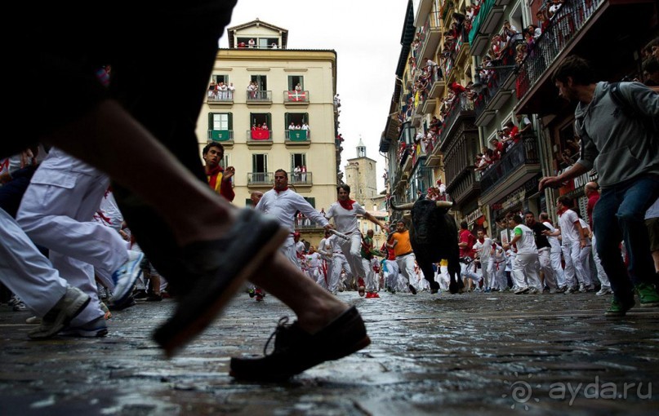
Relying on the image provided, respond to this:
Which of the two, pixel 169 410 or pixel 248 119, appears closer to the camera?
pixel 169 410

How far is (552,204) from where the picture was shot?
2198 cm

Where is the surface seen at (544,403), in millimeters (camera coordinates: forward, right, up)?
(1422, 461, -419)

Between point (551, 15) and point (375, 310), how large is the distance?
1470 centimetres

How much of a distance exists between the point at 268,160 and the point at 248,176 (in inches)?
78.3

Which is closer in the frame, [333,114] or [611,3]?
[611,3]

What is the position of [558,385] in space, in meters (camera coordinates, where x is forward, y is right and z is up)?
(1.65, 0.57, -0.44)

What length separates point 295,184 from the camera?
166 ft

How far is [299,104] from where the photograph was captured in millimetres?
51844

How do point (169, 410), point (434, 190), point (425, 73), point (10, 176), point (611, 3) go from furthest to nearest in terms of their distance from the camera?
point (425, 73) → point (434, 190) → point (611, 3) → point (10, 176) → point (169, 410)

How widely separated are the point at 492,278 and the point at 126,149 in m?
19.0

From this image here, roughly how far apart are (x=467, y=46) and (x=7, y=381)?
107 ft

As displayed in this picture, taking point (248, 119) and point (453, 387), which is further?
point (248, 119)

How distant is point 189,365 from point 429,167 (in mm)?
44460

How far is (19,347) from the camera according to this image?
3.04 metres

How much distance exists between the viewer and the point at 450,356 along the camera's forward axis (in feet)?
7.57

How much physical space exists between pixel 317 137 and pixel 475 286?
99.6ft

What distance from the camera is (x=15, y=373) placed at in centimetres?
204

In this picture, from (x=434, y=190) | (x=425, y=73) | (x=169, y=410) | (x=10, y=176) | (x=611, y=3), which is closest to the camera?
(x=169, y=410)

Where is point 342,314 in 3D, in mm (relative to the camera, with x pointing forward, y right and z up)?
(1974, 39, -317)

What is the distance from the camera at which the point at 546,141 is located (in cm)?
2219

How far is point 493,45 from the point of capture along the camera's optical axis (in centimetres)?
2512

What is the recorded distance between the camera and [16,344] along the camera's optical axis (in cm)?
319
